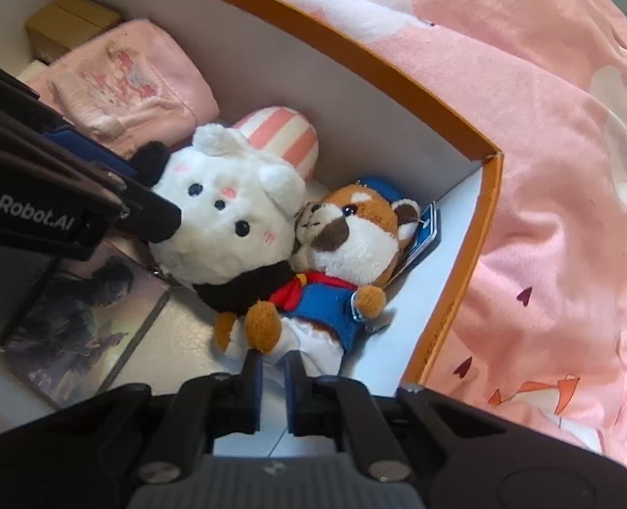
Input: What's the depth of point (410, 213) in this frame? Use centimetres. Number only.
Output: 19.8
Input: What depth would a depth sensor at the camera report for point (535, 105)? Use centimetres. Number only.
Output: 23.6
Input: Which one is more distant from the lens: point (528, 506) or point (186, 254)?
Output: point (186, 254)
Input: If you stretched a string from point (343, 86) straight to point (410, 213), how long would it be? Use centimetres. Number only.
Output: 7.2
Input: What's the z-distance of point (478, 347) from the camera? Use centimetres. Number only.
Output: 23.8
